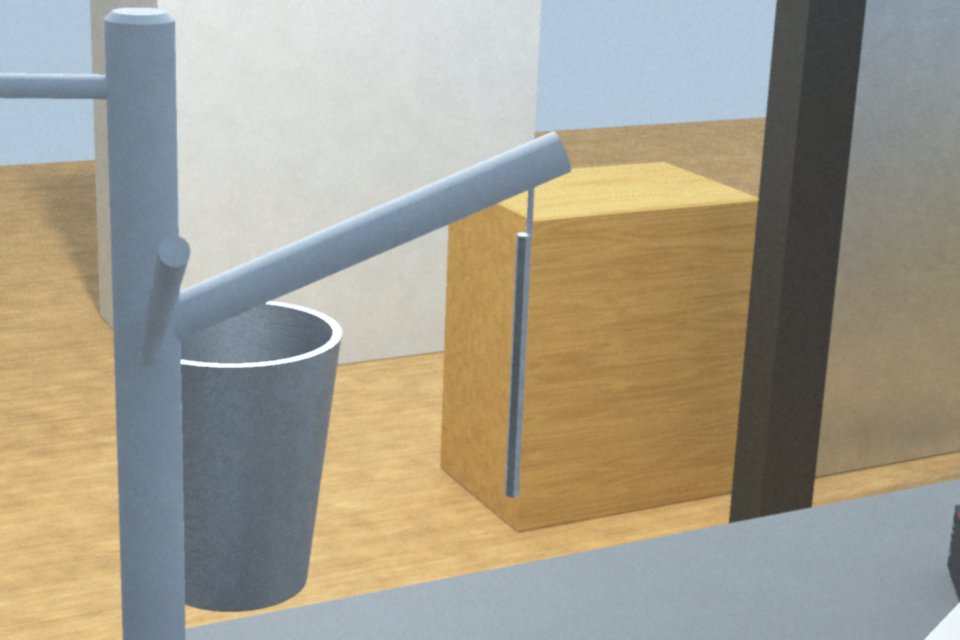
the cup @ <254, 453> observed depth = 0.57 metres.
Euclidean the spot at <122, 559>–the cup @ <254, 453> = 0.12 metres.
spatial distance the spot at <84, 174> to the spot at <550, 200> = 2.60 metres.
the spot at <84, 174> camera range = 4.85 metres.
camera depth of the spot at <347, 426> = 3.04 metres.
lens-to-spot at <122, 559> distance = 0.45 metres.
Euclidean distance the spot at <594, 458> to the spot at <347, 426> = 0.57 metres.
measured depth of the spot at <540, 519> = 2.64 metres.
